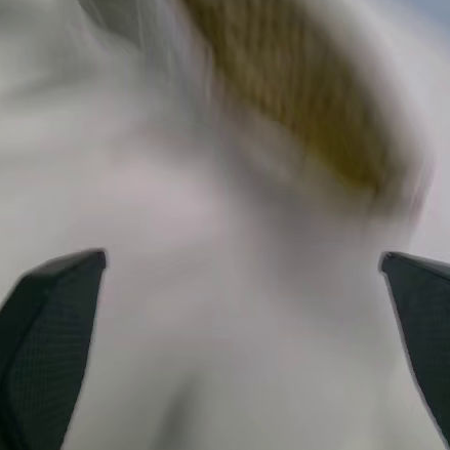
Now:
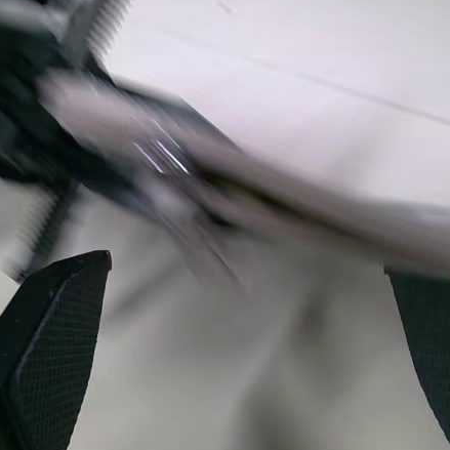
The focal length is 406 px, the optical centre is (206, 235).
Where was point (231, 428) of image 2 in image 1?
hidden
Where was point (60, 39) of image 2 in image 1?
out of view
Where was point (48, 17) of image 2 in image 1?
out of view
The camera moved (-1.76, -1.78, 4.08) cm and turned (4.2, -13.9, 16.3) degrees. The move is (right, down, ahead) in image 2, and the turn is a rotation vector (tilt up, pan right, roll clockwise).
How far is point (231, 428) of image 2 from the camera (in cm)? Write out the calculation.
Match in image 1: hidden, so can't triangulate
Depth by eye: about 13.3 cm
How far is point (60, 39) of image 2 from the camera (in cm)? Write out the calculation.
Match in image 1: out of view, so can't triangulate
Depth by eye: about 10.2 cm
